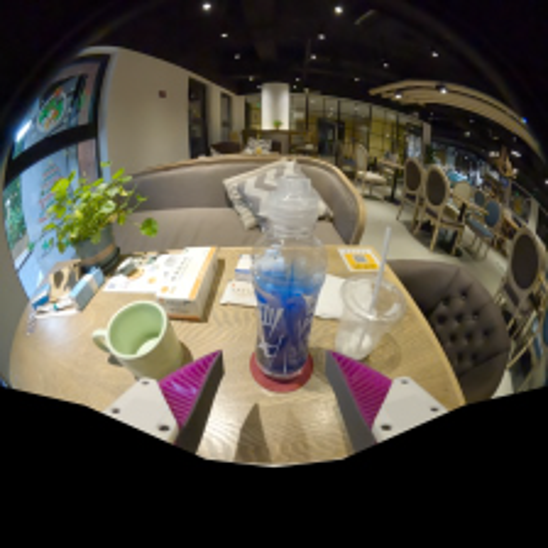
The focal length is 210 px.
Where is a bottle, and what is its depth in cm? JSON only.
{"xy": [289, 262], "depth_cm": 15.0}
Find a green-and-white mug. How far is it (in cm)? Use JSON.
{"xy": [140, 336], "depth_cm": 27.9}
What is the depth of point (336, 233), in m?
1.094
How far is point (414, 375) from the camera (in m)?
0.254
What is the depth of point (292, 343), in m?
0.202
